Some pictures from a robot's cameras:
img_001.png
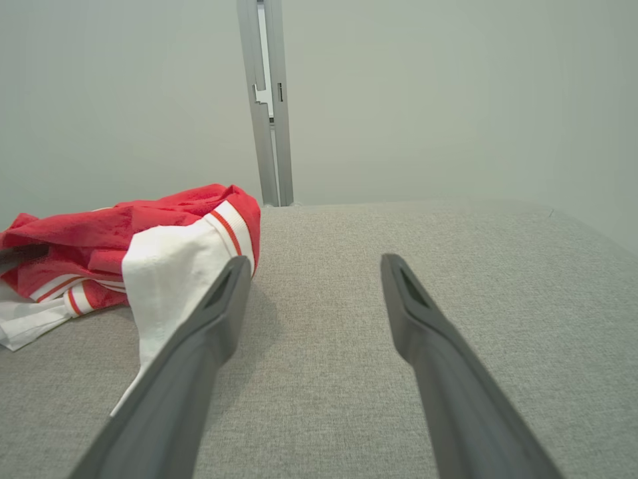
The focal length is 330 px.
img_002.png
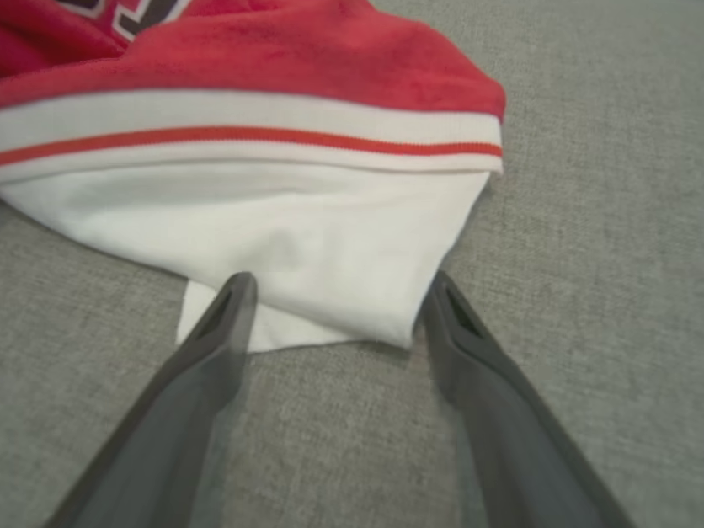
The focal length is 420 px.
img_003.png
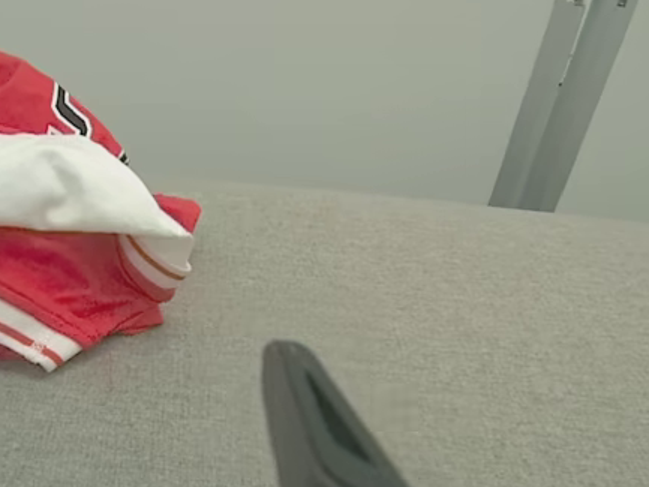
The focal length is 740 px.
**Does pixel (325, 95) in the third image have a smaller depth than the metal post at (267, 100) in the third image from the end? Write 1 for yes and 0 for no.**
0

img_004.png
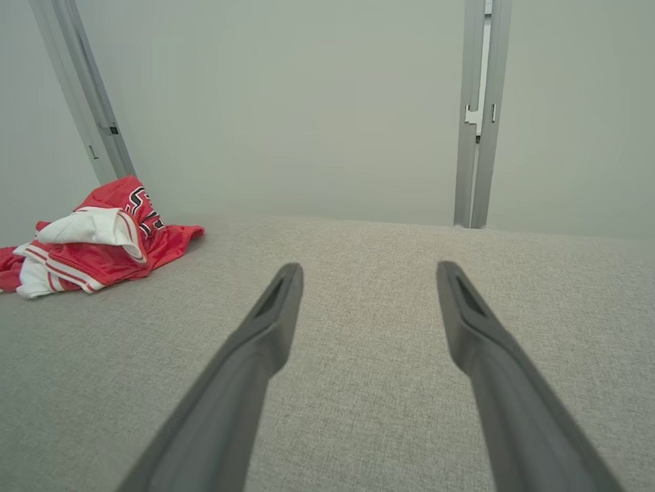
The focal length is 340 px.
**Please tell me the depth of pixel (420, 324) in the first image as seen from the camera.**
8.1 cm

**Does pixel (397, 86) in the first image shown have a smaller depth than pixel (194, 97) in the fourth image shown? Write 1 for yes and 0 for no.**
1

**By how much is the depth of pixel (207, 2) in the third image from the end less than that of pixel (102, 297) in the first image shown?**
16.9 cm

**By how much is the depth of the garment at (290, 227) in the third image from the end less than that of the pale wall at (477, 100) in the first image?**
57.2 cm

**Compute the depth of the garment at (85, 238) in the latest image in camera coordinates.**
42.3 cm

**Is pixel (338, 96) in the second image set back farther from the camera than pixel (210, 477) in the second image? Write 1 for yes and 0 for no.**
1

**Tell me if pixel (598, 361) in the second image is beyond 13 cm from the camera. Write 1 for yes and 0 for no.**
0

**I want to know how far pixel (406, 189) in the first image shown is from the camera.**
77.2 cm

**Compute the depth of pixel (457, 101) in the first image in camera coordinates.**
67.6 cm

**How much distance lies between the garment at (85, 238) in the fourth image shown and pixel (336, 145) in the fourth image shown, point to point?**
53.5 cm

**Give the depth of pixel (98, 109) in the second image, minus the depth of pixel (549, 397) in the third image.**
-24.8 cm

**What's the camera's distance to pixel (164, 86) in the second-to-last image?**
78.5 cm

